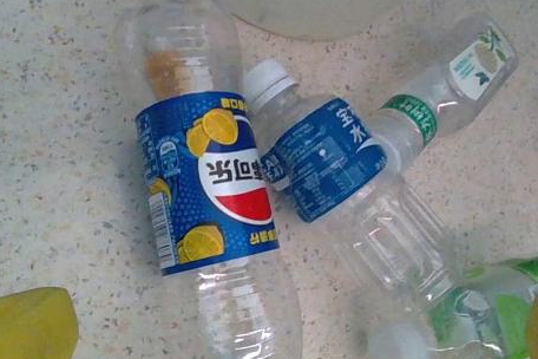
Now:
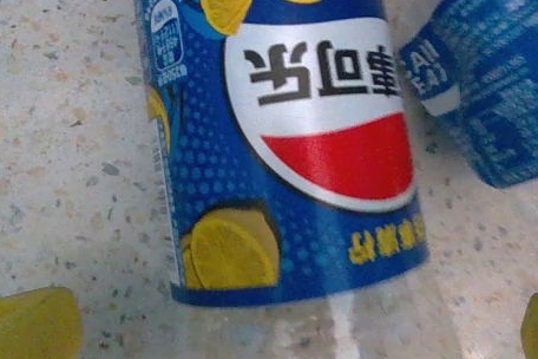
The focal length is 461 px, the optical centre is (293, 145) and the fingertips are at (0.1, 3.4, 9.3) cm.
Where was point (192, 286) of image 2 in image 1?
[183, 262]
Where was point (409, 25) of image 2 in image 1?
[265, 146]
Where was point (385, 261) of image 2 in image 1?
[263, 244]
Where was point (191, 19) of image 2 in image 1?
[182, 150]
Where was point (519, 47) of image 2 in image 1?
[310, 159]
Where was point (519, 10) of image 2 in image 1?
[309, 144]
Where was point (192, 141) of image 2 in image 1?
[184, 199]
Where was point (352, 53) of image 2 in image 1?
[246, 163]
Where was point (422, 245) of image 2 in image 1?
[277, 241]
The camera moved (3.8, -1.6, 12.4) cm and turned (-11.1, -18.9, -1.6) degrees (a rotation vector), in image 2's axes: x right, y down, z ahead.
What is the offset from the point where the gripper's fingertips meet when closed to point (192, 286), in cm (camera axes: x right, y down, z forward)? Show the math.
In image 1: (183, 262)
Lens distortion: small
Without the rotation = (183, 262) rotated by (11.1, 18.9, 1.6) degrees = (337, 167)
Shift in x = 337 - 192 = 145 px
Pixels from centre = 337 - 293 = 44 px
Depth = (focal length * move right - pixels from centre * move ahead) / shift = (461 * 3.8 - 44 * 12.4) / 145 = (1751.8 - 545.6) / 145 = 1206.2 / 145 = 8.3 cm
Right of the camera = (x - centre x) * depth / focal length = (192 - 293) * 8.3 / 461 = -1.8 cm
Down from the camera = (y - centre y) * depth / focal length = (286 - 145) * 8.3 / 461 = 2.5 cm
Offset = (right, down, depth) - fingertips = (-1.8, 2.5, 8.3) - (0.1, 3.4, 9.3) = (-1.9, -0.9, -1.0) cm
Would closing now pinch that exact spot? maybe
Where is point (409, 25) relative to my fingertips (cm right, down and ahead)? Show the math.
In image 1: (265, 146)
Lens distortion: small
Without the rotation = (265, 146) rotated by (11.1, 18.9, 1.6) degrees = (423, 55)
Shift in y = 55 - 25 = 30 px
Pixels from centre = 55 - 145 = -90 px
Depth = (focal length * move down - pixels from centre * move ahead) / shift = (461 * (-1.6) - (-90) * 12.4) / 30 = (-737.6 - (-1116)) / 30 = 378.4 / 30 = 12.6 cm
Right of the camera = (x - centre x) * depth / focal length = (409 - 293) * 12.6 / 461 = 3.2 cm
Down from the camera = (y - centre y) * depth / focal length = (25 - 145) * 12.6 / 461 = -3.3 cm
Offset = (right, down, depth) - fingertips = (3.2, -3.3, 12.6) - (0.1, 3.4, 9.3) = (3.1, -6.7, 3.3) cm
Would closing now pinch that exact spot? no
